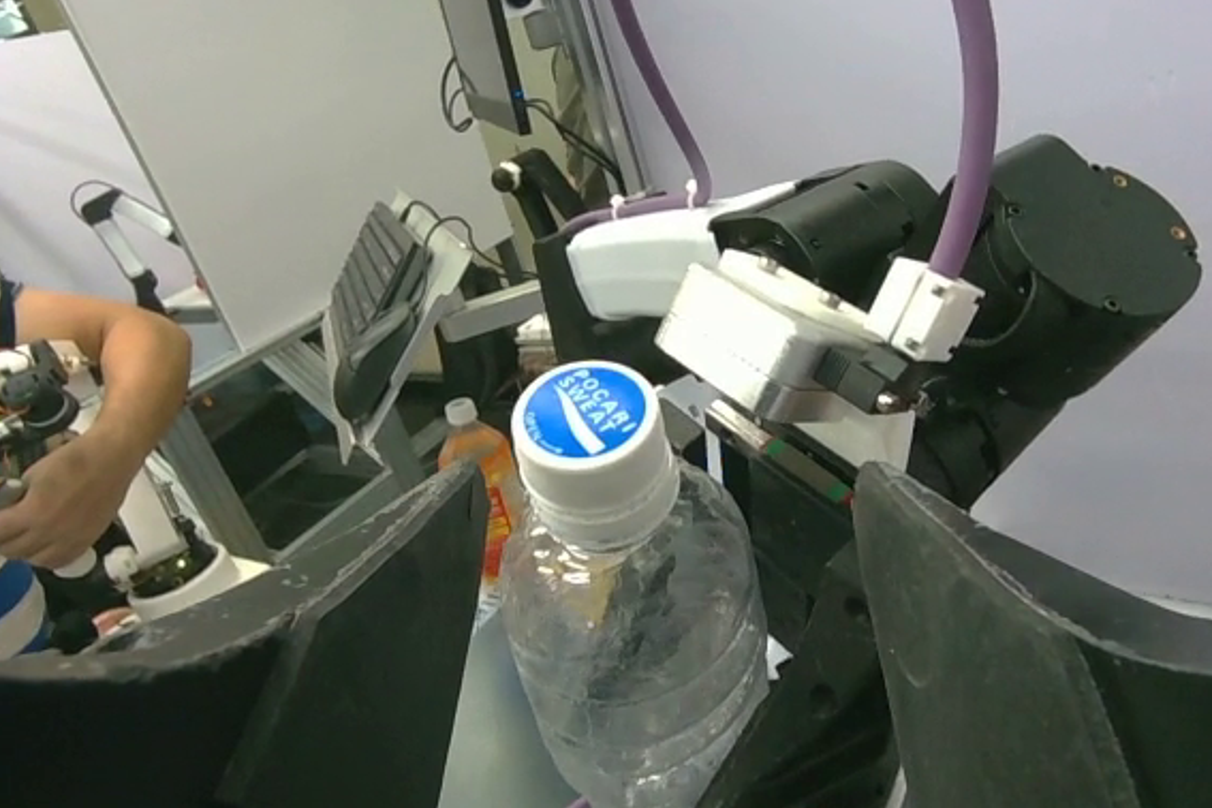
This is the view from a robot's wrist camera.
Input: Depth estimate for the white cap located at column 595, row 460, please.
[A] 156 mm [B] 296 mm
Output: A
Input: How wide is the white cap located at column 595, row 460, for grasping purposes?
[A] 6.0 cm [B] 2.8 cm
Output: B
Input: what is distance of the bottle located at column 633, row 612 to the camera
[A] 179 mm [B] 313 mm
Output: A
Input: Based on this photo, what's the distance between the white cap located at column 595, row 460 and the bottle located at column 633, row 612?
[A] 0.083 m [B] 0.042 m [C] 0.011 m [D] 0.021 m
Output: B
